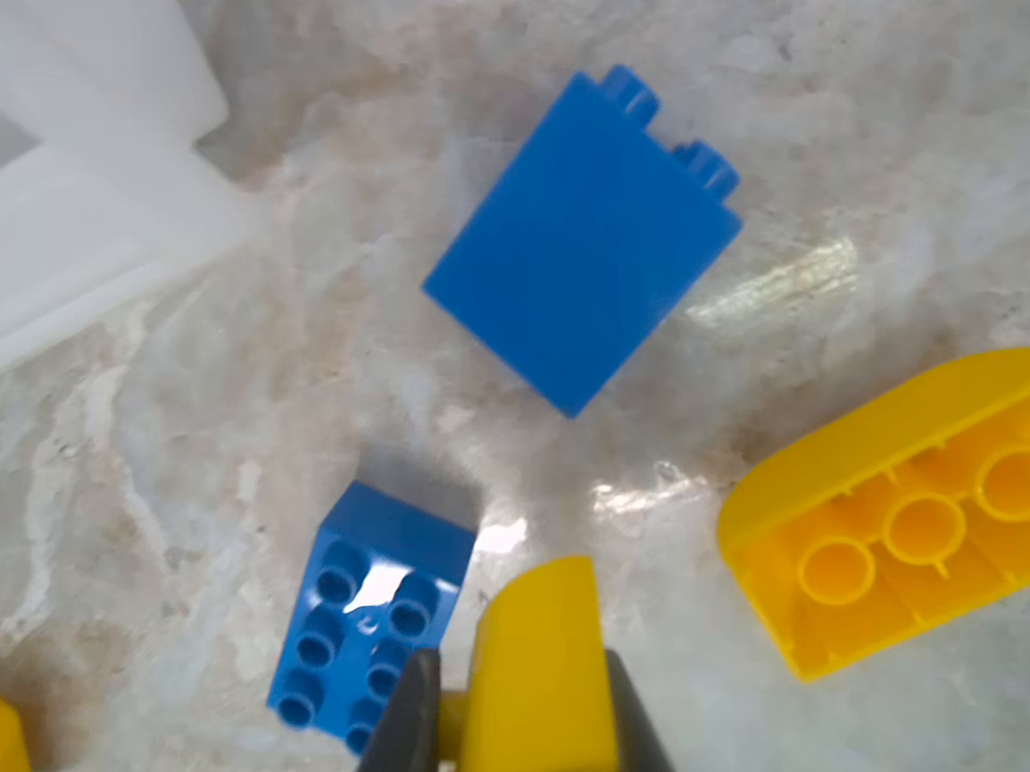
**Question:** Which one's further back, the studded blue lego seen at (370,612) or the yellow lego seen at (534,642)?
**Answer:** studded blue lego

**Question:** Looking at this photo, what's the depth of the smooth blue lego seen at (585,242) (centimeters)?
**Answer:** 9.0

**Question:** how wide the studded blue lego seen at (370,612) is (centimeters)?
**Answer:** 3.2

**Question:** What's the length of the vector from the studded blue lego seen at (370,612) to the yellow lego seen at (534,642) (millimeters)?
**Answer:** 57

